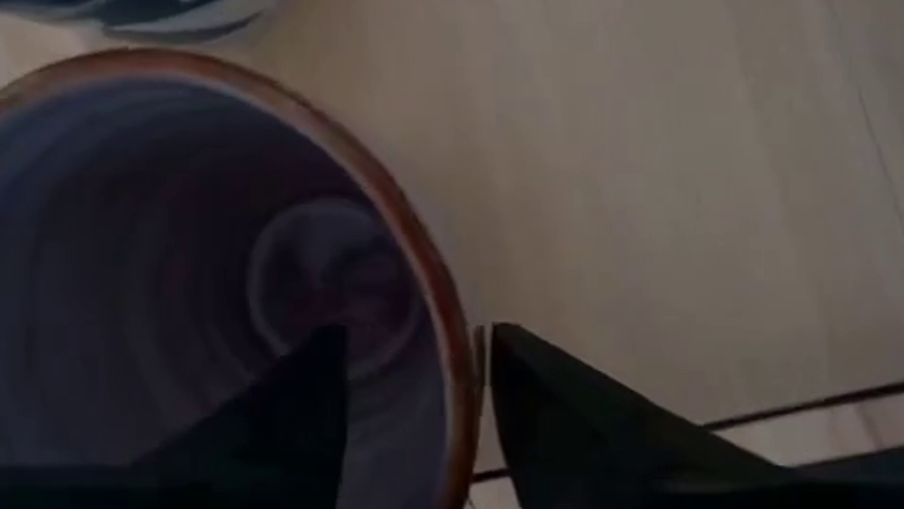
Compared with the fingertips, the lavender mug near (146, 282) sits off to the side by 5.8 centimeters left.
Depth-wise, along the approach, the lavender mug near (146, 282) lies in front of the fingers by 2.1 centimeters.
In gripper coordinates, the vertical delta from the gripper's pointing axis to the lavender mug near (146, 282) is 0.5 centimeters up.
